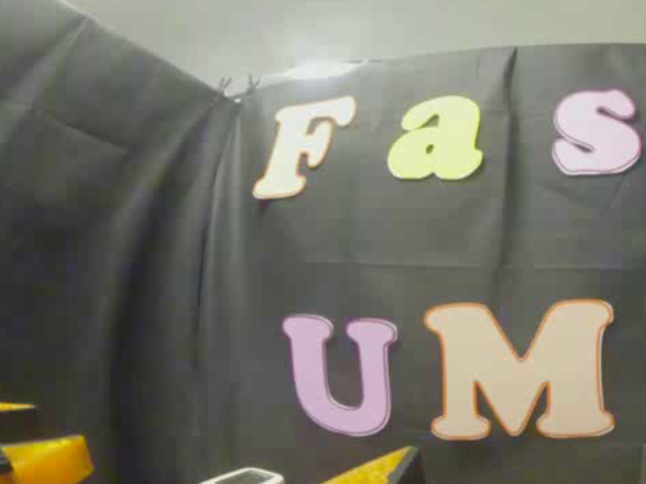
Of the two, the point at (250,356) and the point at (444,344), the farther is the point at (250,356).
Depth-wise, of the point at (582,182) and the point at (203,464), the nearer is the point at (582,182).
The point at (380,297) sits 0.92 m from the camera.
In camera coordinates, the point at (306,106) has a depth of 1.22 m.
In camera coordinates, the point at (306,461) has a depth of 0.92 m.
